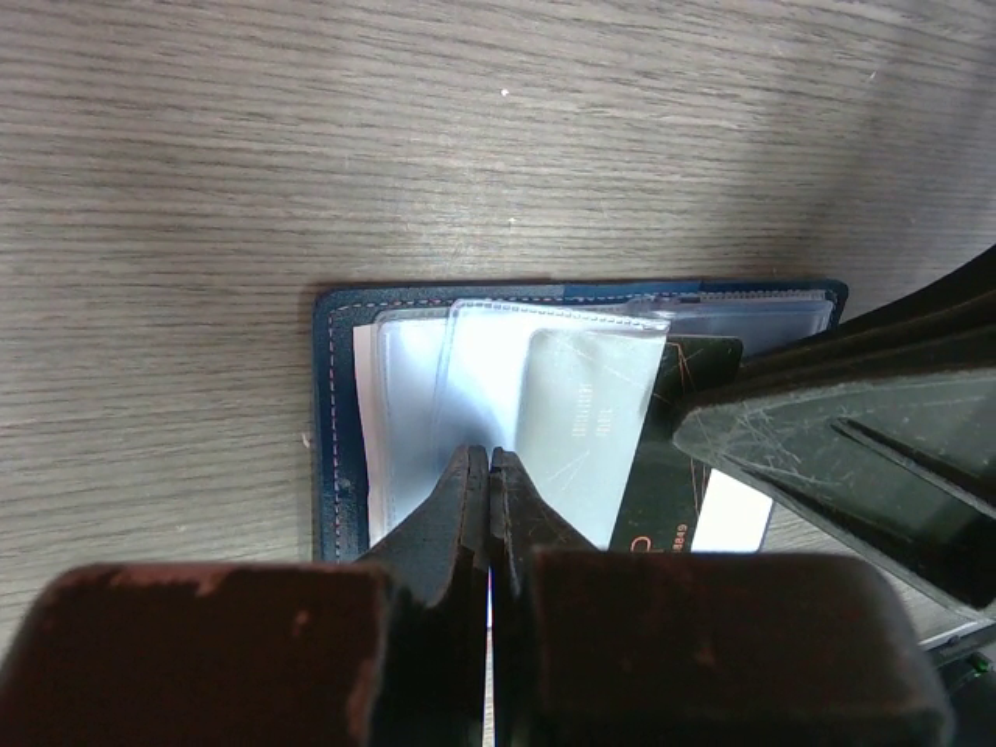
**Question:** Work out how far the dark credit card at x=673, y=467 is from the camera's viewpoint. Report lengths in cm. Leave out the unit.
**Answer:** 17.6

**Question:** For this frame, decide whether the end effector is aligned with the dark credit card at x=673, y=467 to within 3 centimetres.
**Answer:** no

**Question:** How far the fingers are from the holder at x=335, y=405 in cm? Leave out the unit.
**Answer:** 3.8

